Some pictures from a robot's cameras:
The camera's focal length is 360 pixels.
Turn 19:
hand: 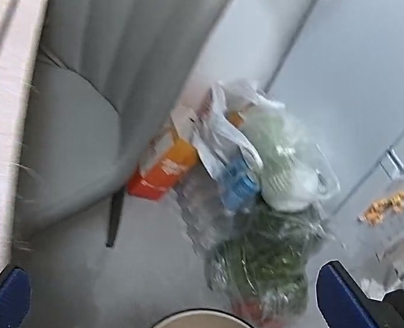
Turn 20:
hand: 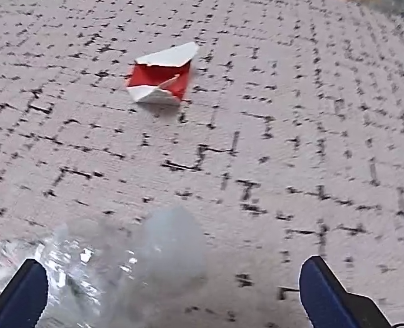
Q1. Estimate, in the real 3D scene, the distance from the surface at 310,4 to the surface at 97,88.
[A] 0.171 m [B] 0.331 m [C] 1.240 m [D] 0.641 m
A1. [B] 0.331 m

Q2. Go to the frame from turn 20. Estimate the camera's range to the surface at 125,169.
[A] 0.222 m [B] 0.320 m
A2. [A] 0.222 m

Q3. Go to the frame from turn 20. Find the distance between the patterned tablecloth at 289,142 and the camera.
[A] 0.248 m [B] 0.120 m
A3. [A] 0.248 m

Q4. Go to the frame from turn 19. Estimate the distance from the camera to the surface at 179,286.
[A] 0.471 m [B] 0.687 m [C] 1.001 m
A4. [C] 1.001 m

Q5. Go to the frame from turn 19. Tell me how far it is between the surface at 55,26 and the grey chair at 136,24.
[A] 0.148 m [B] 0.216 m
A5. [B] 0.216 m

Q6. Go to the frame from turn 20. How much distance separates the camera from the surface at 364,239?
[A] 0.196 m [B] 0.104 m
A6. [A] 0.196 m

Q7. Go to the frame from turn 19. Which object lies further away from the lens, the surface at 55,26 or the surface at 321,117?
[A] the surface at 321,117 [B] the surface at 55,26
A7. [A] the surface at 321,117

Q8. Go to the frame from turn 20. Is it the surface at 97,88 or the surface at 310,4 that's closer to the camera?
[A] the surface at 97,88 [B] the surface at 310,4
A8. [A] the surface at 97,88

